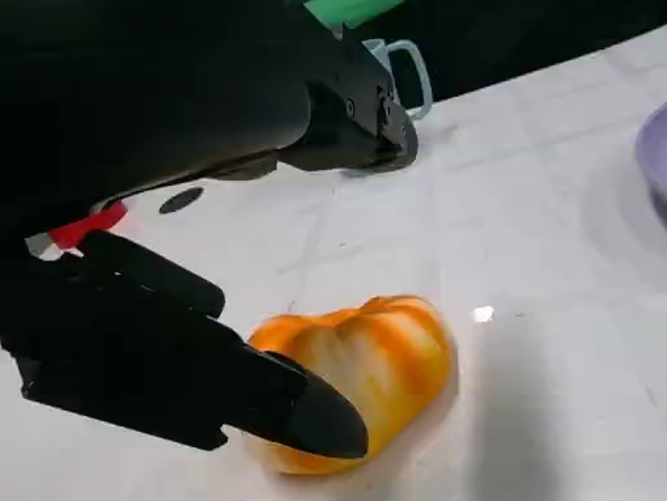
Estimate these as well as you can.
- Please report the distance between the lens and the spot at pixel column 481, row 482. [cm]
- Around 19 cm.
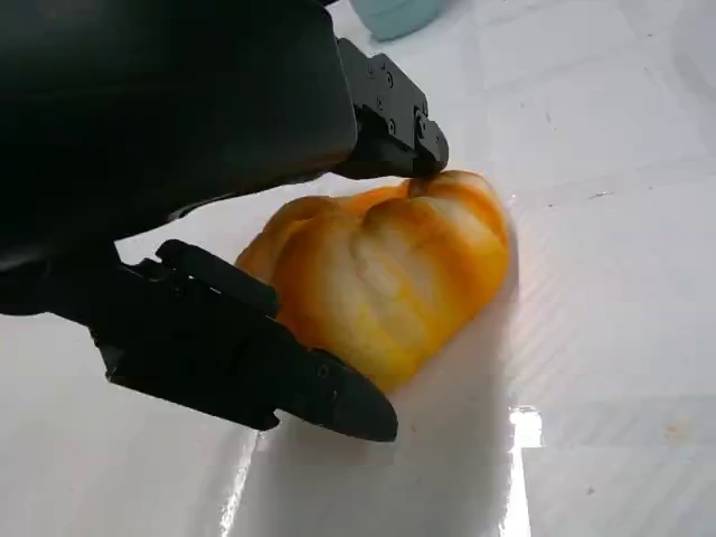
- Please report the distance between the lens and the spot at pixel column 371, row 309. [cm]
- Around 13 cm.
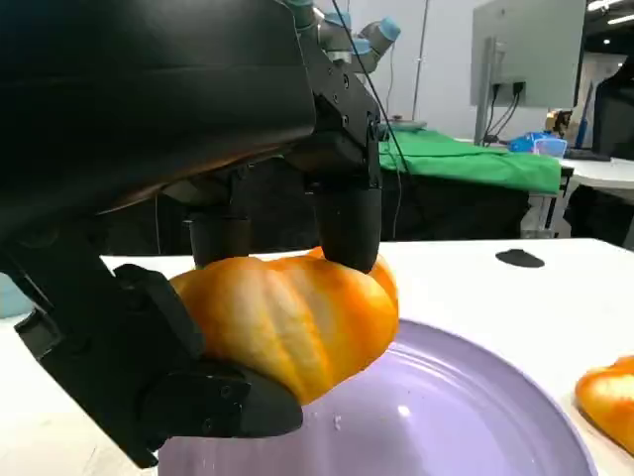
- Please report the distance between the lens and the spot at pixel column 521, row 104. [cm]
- Around 125 cm.
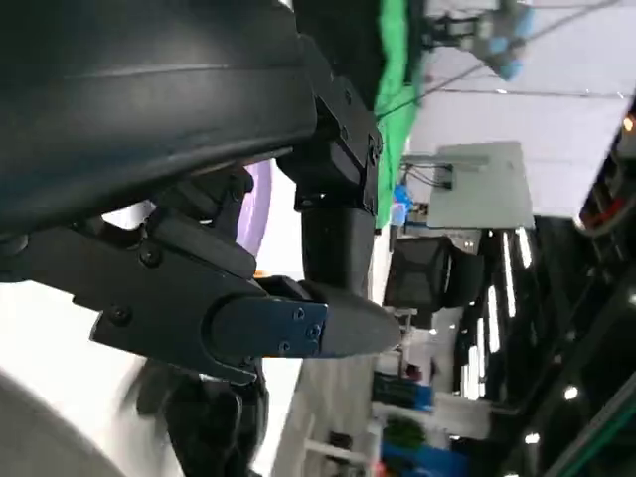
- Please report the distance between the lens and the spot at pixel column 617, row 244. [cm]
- Around 369 cm.
